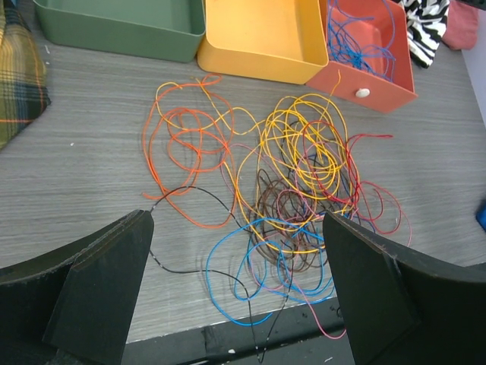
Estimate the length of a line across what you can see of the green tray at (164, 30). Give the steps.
Actual size ≈ 18.1 cm
Edge pixels: (43, 31), (204, 31)
Size in the image = 204 − 43 = 161 px
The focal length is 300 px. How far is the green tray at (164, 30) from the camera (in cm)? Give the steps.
Distance from the camera = focal length × actual size ÷ size in the image = 300 × 18.1 ÷ 161 = 33.7 cm
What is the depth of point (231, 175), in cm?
39.3
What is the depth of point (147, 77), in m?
0.383
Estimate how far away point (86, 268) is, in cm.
8.7
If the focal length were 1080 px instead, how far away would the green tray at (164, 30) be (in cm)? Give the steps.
Distance from the camera = focal length × actual size ÷ size in the image = 1080 × 18.1 ÷ 161 = 121.4 cm
